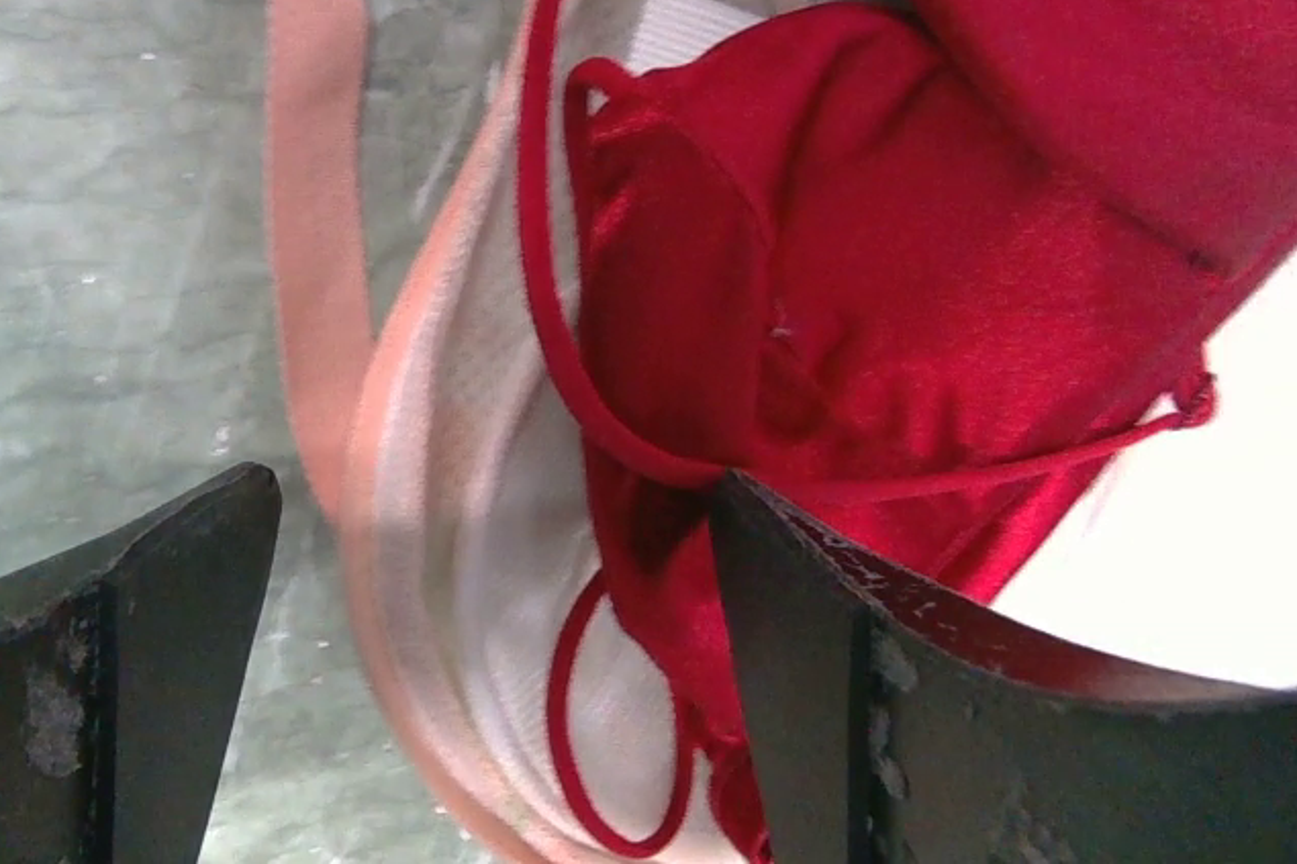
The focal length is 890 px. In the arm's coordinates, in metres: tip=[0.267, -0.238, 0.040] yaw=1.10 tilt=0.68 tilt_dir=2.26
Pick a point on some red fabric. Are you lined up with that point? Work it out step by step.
Red fabric: pixel (934, 225)
Where the gripper would land if lowered straight down: (459, 438)
Offset right in the image: about 0.081 m
Offset up in the image: about 0.042 m
Image right, in the arm's axes = (cos(yaw), sin(yaw)) = (cos(1.10), sin(1.10)) = (0.454, 0.891)
Image up, in the arm's axes = (-sin(yaw), cos(yaw)) = (-0.891, 0.454)
Move = offset right * image right + offset up * image up = 0.081 * (0.454, 0.891) + 0.042 * (-0.891, 0.454) = (-0.001, 0.091) m
New position = tip + move = (0.267, -0.238) + (-0.001, 0.091) = (0.266, -0.147) m
Distance to move = sqrt((-0.001)^2 + 0.091^2) = 0.091 m
Lined up (within 0.02 m)? 0.091 >= 0.02, so no
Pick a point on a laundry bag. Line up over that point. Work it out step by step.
Laundry bag: pixel (916, 144)
Where the gripper would land if lowered straight down: (459, 438)
Offset right in the image: about 0.079 m
Offset up in the image: about 0.057 m
Image right, in the arm's axes = (cos(yaw), sin(yaw)) = (cos(1.10), sin(1.10)) = (0.454, 0.891)
Image up, in the arm's axes = (-sin(yaw), cos(yaw)) = (-0.891, 0.454)
Move = offset right * image right + offset up * image up = 0.079 * (0.454, 0.891) + 0.057 * (-0.891, 0.454) = (-0.015, 0.096) m
New position = tip + move = (0.267, -0.238) + (-0.015, 0.096) = (0.252, -0.142) m
Distance to move = sqrt((-0.015)^2 + 0.096^2) = 0.097 m
Lined up already (within 0.02 m)? 0.097 >= 0.02, so no
